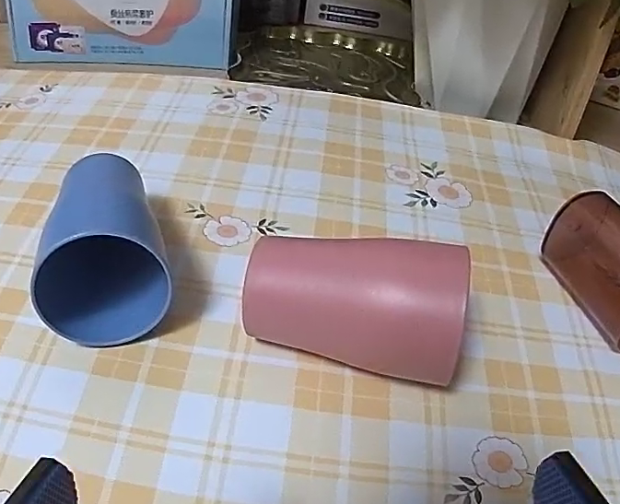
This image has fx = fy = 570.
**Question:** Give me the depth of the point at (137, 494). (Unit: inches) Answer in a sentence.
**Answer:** Along the camera's viewing axis, the point at (137, 494) is 8.9 inches out.

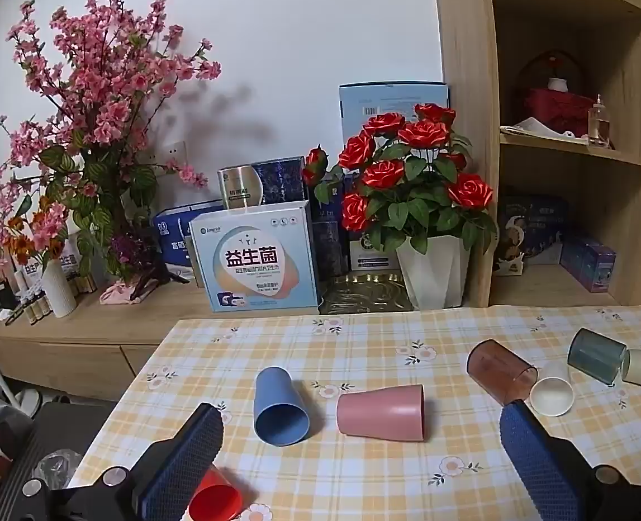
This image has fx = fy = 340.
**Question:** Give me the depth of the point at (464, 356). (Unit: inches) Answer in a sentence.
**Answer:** Along the camera's viewing axis, the point at (464, 356) is 20.5 inches out.

